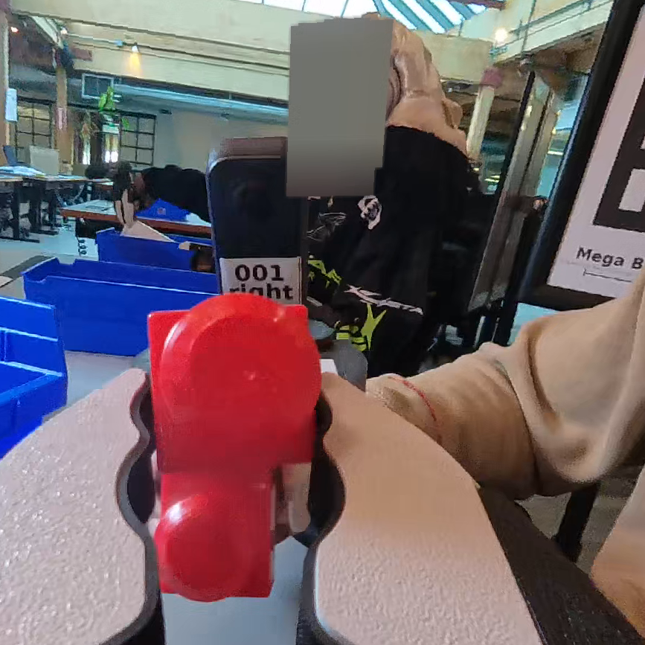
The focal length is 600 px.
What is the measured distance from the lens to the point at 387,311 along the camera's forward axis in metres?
1.077

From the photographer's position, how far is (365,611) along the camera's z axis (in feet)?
0.231

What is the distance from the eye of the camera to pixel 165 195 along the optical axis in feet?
5.467

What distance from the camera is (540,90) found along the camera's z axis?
0.903 m

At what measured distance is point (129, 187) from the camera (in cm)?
159.0

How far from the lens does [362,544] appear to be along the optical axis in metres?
0.081
